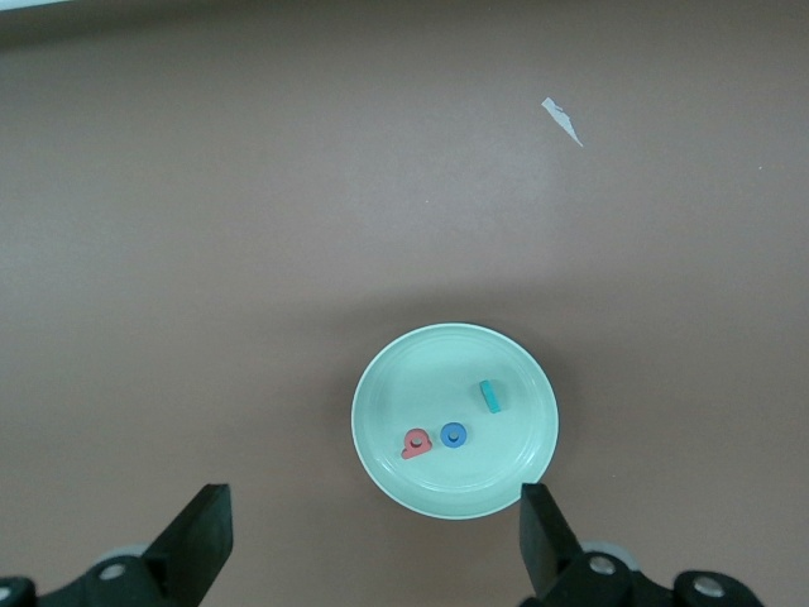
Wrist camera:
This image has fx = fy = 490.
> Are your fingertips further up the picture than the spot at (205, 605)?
yes
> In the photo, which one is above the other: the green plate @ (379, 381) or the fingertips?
the green plate @ (379, 381)
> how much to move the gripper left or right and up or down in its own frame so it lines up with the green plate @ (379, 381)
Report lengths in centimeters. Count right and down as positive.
-1.9, 3.7
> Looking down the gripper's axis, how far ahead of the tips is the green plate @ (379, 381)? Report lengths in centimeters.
31.8
